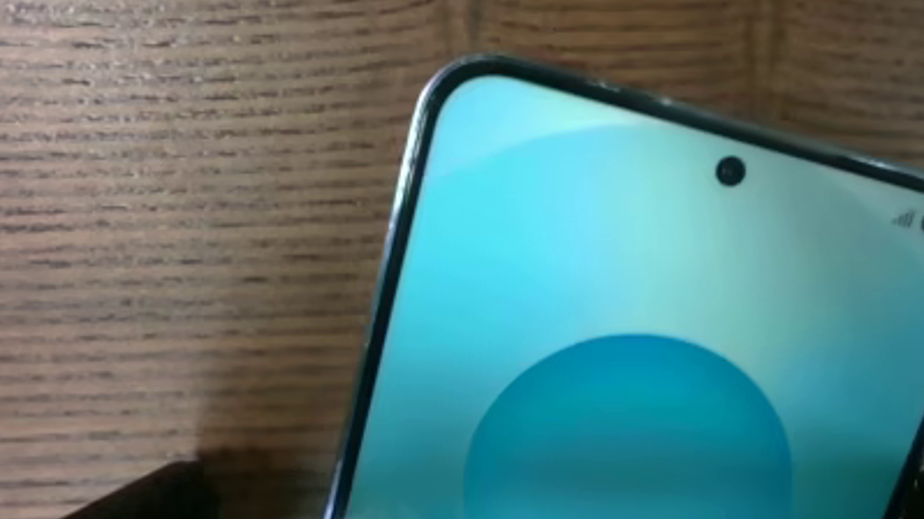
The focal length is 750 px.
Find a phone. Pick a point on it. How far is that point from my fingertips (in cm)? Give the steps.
Where the fingertips would meet: pixel (568, 509), depth ≈ 9.5 cm
Phone: pixel (684, 288), depth ≈ 9.4 cm
Forward = object depth - fingertip depth = 9.4 - 9.5 = -0.1 cm
Right of the fingertips ≈ 1.4 cm
Down from the fingertips ≈ -2.8 cm
Straight-line distance = sqrt(forward^2 + right^2 + down^2) = sqrt((-0.1)^2 + 1.4^2 + (-2.8)^2) = 3.1 cm
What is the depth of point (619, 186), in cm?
9.1
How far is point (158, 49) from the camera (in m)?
0.087
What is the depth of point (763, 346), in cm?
9.5
